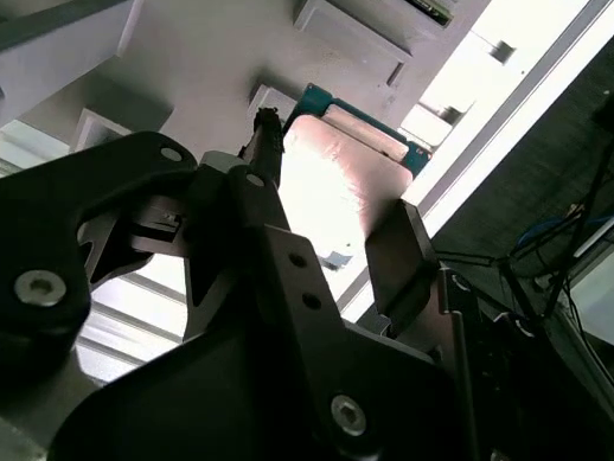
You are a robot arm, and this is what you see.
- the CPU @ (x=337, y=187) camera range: 14.9cm
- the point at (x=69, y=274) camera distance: 7.0cm
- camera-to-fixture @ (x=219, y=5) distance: 21.7cm
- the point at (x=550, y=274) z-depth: 128.0cm
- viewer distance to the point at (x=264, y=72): 23.5cm
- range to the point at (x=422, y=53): 22.8cm
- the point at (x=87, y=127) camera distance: 21.1cm
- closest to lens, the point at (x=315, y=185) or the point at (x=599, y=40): the point at (x=315, y=185)
